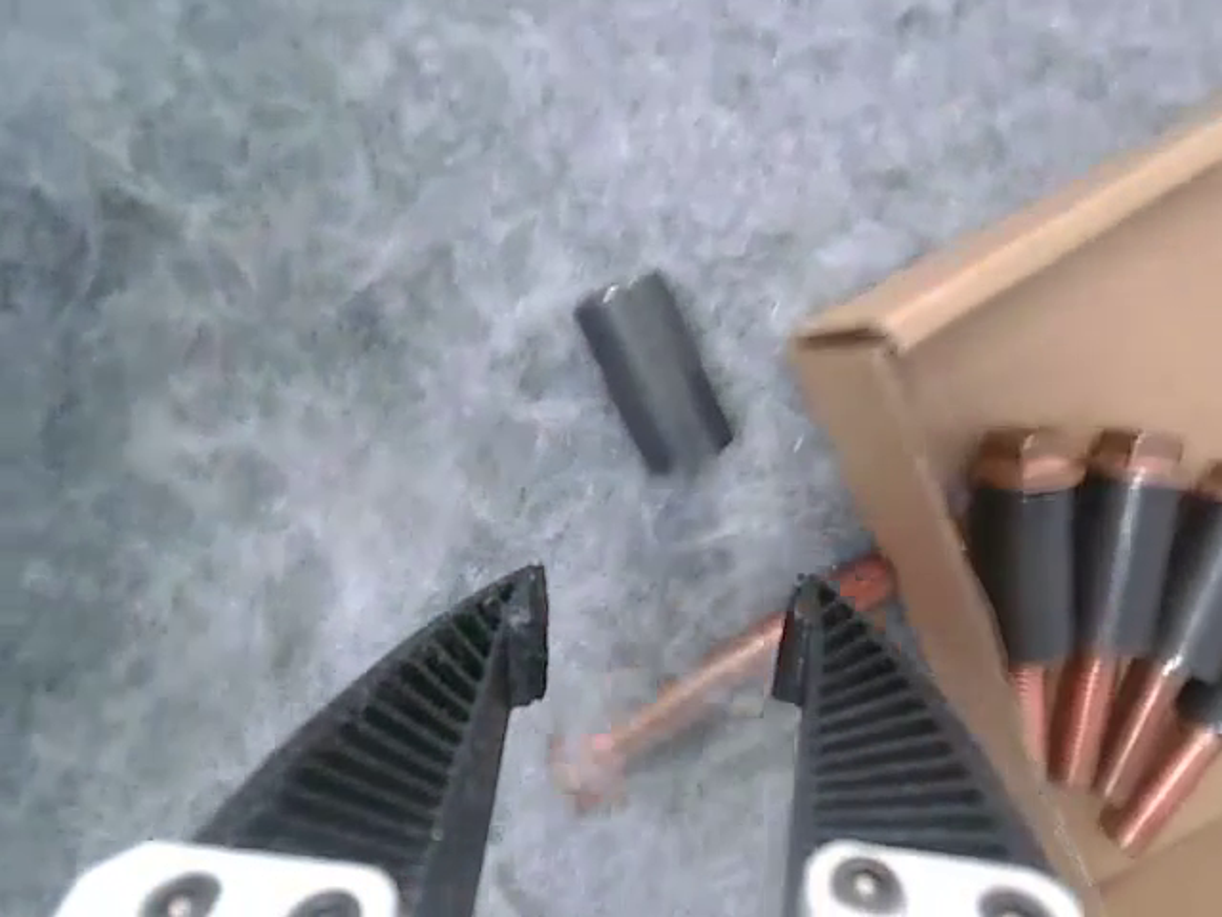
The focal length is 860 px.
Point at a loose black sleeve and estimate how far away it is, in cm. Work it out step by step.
Location: (653, 373)
Endpoints: (616, 284), (698, 469)
Size in the image = sqrt((698 - 616)^2 + (469 - 284)^2) = 202 px
Actual size: about 3.7 cm
Distance = focal length * actual size / size in the image = 860 * 3.7 / 202 = 15.8 cm
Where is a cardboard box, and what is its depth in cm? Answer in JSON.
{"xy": [955, 308], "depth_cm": 13.5}
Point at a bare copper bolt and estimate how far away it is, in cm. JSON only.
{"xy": [716, 690], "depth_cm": 17.9}
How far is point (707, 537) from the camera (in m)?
0.173
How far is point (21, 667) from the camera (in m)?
0.150
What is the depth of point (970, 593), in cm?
14.9
